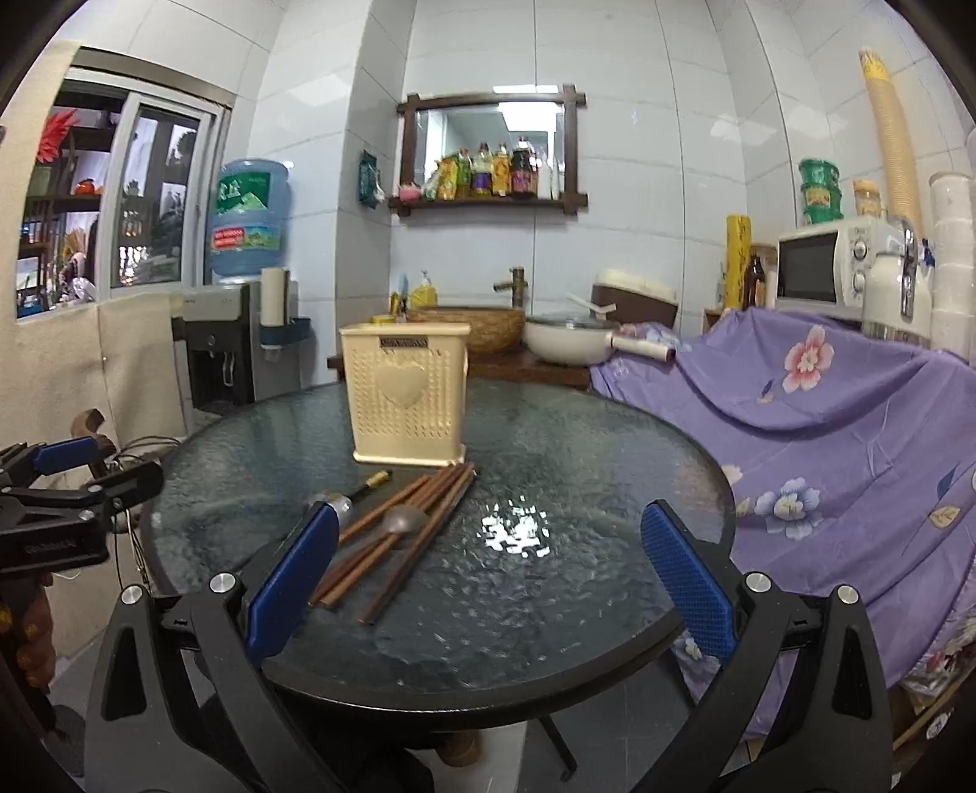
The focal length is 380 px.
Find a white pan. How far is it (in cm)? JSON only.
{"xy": [557, 340], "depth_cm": 99.1}
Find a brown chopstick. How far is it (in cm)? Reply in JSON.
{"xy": [462, 483], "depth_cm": 39.0}
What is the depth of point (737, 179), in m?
1.100
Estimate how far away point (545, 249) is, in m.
1.355
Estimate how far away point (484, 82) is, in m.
1.195
